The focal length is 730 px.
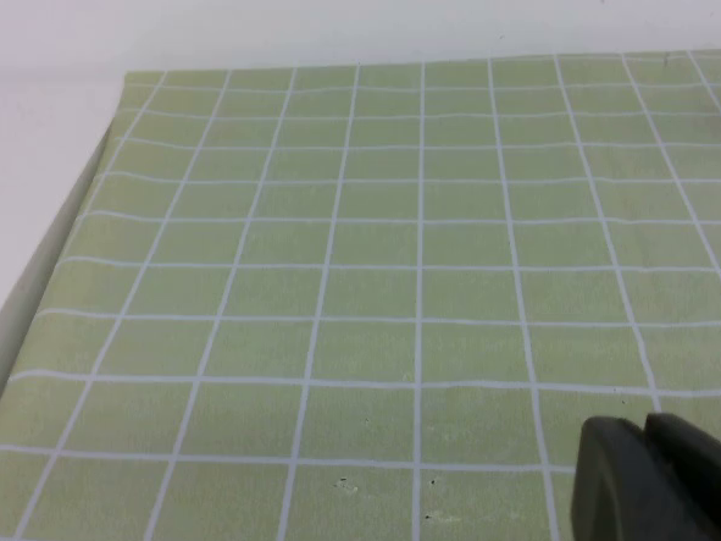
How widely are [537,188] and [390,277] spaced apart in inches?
4.73

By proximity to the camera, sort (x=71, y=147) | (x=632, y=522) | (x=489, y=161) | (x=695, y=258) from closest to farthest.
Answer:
(x=632, y=522)
(x=695, y=258)
(x=489, y=161)
(x=71, y=147)

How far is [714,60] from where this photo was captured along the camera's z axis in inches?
22.60

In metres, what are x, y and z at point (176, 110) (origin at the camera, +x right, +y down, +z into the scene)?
(-0.143, -0.124, 0.574)

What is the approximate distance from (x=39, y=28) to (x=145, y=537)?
1.608ft

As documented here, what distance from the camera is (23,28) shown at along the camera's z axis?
622 millimetres

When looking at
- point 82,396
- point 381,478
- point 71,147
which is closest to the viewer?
point 381,478

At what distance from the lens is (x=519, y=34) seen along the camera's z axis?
23.64 inches

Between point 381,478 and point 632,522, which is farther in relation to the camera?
point 381,478

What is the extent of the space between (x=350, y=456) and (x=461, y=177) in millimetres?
223

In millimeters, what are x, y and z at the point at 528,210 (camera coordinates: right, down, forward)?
(100, -36, 442)

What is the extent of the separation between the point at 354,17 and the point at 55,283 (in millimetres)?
326

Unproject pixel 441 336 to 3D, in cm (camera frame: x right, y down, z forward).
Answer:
(4.0, 3.3, 36.5)

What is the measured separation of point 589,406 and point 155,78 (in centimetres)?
45.8

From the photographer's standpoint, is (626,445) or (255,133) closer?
(626,445)

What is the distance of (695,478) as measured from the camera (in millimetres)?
94

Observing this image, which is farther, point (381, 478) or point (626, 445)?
point (381, 478)

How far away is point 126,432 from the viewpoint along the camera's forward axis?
330 mm

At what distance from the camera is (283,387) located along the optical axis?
0.345 meters

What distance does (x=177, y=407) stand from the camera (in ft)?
1.114

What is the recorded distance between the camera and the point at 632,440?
0.332 ft

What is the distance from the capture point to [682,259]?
0.398m

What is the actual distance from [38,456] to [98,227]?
0.568ft
